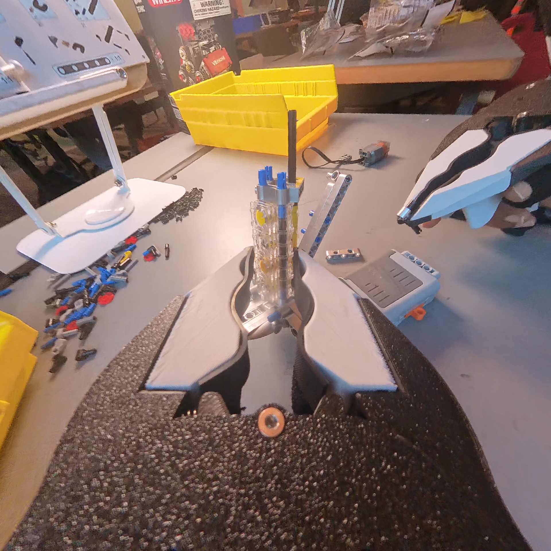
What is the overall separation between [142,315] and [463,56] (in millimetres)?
746

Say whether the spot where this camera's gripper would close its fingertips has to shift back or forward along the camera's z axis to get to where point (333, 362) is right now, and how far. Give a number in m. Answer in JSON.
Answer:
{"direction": "back", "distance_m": 0.083}

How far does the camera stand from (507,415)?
6.10 inches

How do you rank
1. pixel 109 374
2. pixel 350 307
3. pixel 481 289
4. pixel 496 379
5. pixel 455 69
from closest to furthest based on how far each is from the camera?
pixel 109 374 → pixel 350 307 → pixel 496 379 → pixel 481 289 → pixel 455 69

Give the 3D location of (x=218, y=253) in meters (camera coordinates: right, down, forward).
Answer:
(-0.072, -0.028, 0.295)

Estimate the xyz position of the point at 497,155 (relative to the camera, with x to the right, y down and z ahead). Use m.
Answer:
(0.162, -0.088, 0.169)

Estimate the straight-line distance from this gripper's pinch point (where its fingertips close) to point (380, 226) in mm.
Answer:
201

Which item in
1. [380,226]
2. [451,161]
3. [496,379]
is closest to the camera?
[496,379]

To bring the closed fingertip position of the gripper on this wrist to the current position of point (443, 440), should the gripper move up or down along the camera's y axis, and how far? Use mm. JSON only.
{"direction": "down", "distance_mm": 52}

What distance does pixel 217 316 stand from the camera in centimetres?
8.6

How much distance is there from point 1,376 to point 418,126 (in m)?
0.70

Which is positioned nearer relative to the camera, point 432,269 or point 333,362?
point 333,362

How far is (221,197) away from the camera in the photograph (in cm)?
38.4

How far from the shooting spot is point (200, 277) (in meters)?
0.27

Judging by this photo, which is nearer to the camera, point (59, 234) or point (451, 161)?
point (451, 161)

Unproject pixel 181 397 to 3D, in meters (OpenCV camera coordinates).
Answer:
(-0.024, 0.032, 0.060)

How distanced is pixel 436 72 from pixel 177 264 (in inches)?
24.83

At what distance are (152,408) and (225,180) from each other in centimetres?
42.6

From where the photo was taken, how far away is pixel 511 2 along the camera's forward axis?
232.2 centimetres

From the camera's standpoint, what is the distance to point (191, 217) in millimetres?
357

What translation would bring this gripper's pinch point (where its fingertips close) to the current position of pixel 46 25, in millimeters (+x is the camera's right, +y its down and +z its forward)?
(-245, -253, 95)

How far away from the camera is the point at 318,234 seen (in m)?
0.18

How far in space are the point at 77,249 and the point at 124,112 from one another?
204.0cm

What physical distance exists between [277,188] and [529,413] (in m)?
0.22

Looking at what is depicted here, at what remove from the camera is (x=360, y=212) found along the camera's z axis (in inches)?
12.56

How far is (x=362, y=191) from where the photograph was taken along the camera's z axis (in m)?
0.35

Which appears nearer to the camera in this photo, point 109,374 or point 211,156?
point 109,374
